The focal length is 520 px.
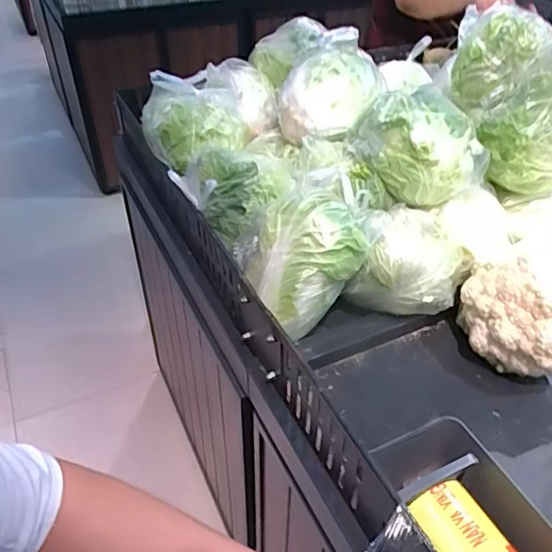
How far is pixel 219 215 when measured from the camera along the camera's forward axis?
0.777m

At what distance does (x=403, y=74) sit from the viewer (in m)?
1.329

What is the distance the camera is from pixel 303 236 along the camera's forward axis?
0.701 m

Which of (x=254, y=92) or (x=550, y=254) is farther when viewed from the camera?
(x=254, y=92)

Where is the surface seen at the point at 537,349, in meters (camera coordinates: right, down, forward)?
(0.333, 0.093, 0.667)

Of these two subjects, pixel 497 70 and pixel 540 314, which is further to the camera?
pixel 497 70

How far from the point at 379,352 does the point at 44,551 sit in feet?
1.805

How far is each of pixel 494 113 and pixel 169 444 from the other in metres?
1.342

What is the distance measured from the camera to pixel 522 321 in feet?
2.222

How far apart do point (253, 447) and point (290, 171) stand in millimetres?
437

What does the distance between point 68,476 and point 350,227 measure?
1.548 feet

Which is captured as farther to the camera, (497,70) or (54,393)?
(54,393)

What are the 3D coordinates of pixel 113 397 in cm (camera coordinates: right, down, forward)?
(-49.8, 37.3, 159.9)

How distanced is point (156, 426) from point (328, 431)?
1.194m

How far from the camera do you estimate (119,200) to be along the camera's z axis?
2.466m

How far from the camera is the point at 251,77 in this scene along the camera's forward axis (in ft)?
3.314

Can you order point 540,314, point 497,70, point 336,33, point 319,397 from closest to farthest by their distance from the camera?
point 319,397, point 540,314, point 497,70, point 336,33

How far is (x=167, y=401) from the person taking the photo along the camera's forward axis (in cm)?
163.0

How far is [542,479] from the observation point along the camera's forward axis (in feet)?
2.074

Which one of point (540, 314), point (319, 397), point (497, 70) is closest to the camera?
point (319, 397)

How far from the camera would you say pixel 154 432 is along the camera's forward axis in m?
1.649

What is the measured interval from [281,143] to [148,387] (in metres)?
0.999

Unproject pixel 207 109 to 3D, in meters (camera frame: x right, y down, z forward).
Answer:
(-0.116, -0.284, 0.891)
